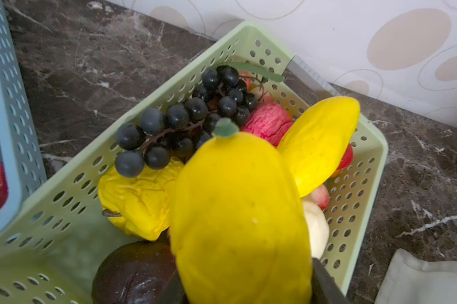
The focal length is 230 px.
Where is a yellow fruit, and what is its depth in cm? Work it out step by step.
Pixel: (312, 147)
Endpoints: (297, 119), (340, 159)
Span in the image = √((340 - 297)² + (159 - 119)²) = 59 px
Physical span ≈ 5.1 cm
Depth = focal length × physical span / span in the image = 230 × 5.1 / 59 = 19.9 cm
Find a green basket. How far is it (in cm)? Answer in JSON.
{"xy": [20, 282], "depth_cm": 13.9}
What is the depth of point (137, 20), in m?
0.30
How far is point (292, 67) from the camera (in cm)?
26.6
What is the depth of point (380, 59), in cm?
37.2
